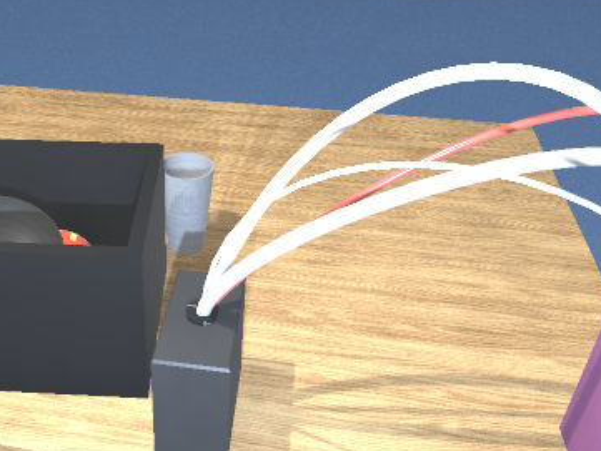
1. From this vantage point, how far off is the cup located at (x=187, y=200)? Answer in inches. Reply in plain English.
Maybe 32.1 inches.
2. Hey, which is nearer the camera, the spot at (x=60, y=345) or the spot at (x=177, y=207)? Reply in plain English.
The spot at (x=60, y=345) is closer to the camera.
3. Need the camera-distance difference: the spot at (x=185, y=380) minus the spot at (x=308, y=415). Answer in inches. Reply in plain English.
Around -4.9 inches, I think.
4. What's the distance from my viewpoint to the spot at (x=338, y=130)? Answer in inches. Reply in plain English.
Depth: 21.0 inches.
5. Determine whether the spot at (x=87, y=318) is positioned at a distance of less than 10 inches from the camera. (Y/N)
N
